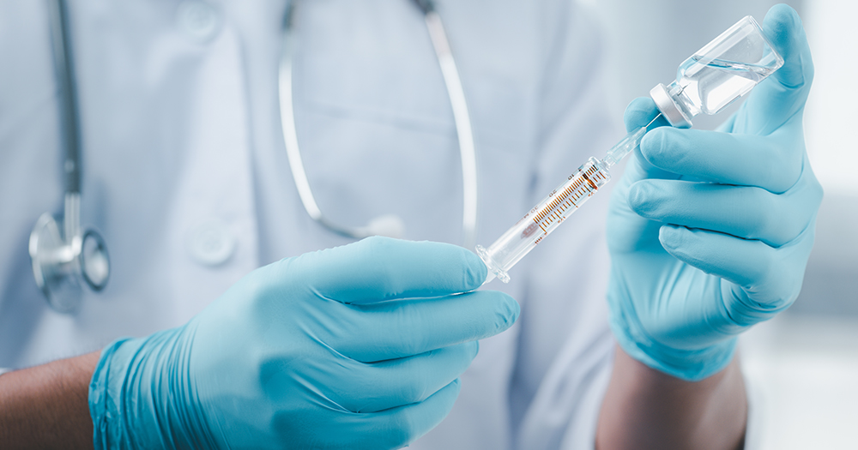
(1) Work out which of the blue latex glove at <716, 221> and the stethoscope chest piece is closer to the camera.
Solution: the blue latex glove
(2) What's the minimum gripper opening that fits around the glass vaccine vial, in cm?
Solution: 2.4cm
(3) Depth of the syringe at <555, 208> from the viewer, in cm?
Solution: 26.9cm
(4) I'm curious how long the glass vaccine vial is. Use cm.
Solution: 5.1cm
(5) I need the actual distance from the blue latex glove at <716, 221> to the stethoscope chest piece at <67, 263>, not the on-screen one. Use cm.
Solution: 30.3cm
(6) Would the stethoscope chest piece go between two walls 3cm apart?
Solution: no
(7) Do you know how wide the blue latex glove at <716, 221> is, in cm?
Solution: 8.6cm
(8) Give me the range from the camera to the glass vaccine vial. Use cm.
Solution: 23.8cm
